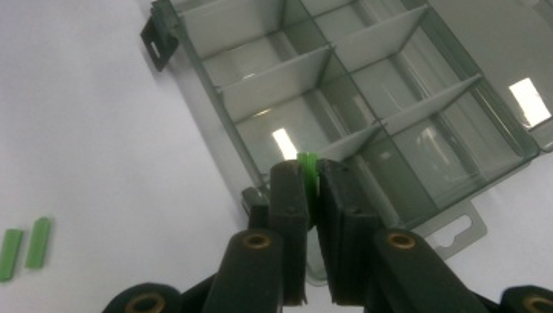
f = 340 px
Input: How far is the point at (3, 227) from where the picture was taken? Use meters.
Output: 0.170 m
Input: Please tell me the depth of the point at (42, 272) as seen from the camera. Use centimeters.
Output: 16.4 cm
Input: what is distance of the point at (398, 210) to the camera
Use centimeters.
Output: 18.0 cm
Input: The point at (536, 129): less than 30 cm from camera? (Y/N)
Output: Y
